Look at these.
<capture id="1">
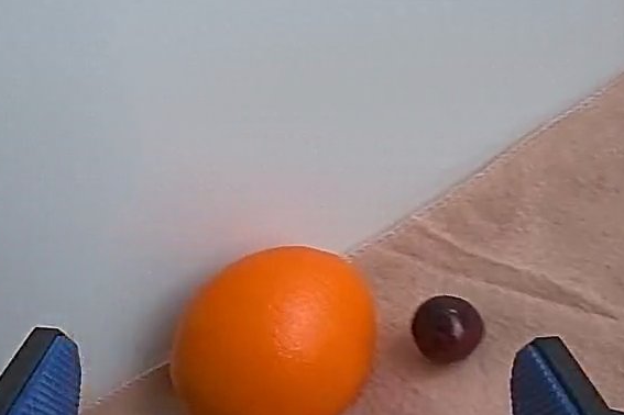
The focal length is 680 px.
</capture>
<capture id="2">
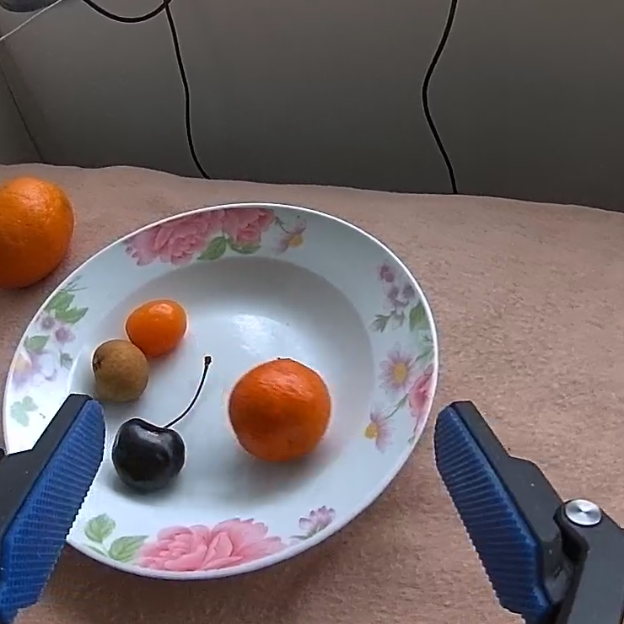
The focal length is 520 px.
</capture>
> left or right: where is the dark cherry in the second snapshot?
Left.
